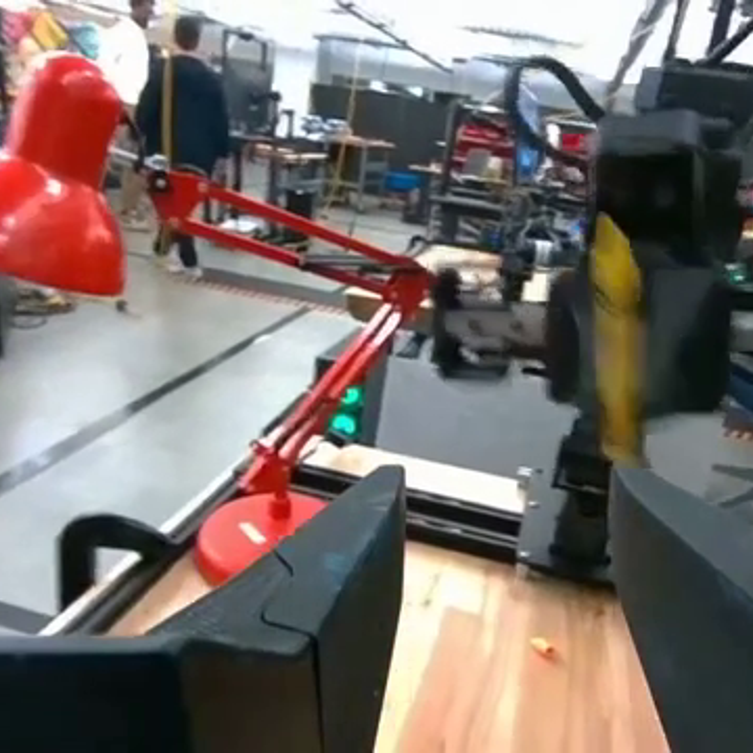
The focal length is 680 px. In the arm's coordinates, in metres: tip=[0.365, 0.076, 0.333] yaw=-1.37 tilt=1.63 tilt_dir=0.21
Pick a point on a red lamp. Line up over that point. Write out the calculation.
Red lamp: pixel (11, 216)
Going straight down, the gripper lands: below the picture
Error right in the picture ≈ -0.270 m
Error up in the picture ≈ 0.304 m
Picture right, in the arm's axes = (cos(yaw), sin(yaw)) = (cos(-1.37), sin(-1.37)) = (0.199, -0.980)
Picture up, in the arm's axes = (-sin(yaw), cos(yaw)) = (0.980, 0.199)
Move = error right · picture right + error up · picture up = -0.270 · (0.199, -0.980) + 0.304 · (0.980, 0.199) = (0.244, 0.325) m
Target = tip + move = (0.365, 0.076) + (0.244, 0.325) = (0.609, 0.401) m
Distance to move = √(0.244² + 0.325²) = 0.406 m
Lined up to begin with (within 0.02 m)? 0.406 ≥ 0.02, so no
